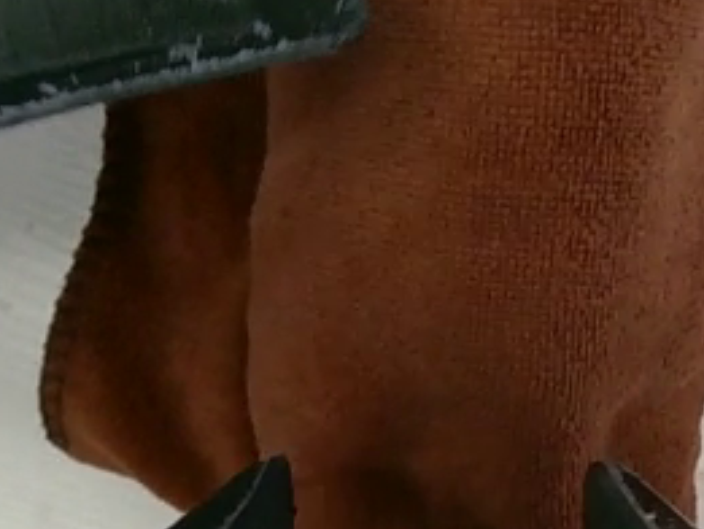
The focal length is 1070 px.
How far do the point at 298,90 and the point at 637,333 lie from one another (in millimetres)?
61

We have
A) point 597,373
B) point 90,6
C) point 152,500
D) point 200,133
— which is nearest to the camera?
point 90,6

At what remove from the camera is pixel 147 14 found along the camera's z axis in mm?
114

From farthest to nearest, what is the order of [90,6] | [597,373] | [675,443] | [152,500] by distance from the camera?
[152,500]
[675,443]
[597,373]
[90,6]

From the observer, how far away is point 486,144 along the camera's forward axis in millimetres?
143

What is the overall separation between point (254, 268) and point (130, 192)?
0.157 ft

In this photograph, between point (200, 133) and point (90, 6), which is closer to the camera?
point (90, 6)

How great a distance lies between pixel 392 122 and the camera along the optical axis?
0.148m

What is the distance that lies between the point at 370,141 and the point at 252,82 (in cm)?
5.2

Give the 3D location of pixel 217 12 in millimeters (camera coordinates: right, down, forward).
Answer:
(-14, -26, 115)

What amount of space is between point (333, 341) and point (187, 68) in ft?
0.172

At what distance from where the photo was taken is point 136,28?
11.4 centimetres

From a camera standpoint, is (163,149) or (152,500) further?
(152,500)

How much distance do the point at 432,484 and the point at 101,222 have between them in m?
0.088

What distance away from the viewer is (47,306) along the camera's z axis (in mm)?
227

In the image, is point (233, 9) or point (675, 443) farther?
point (675, 443)

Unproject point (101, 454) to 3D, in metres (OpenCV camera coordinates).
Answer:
(-0.049, 0.037, 0.209)

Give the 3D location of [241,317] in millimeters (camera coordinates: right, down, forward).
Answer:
(-20, 10, 201)

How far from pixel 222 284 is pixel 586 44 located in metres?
0.090

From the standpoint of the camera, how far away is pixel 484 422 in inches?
5.87

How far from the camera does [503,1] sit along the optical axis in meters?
0.139

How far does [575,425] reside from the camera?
14.8 cm

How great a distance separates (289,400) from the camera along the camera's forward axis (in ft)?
0.528
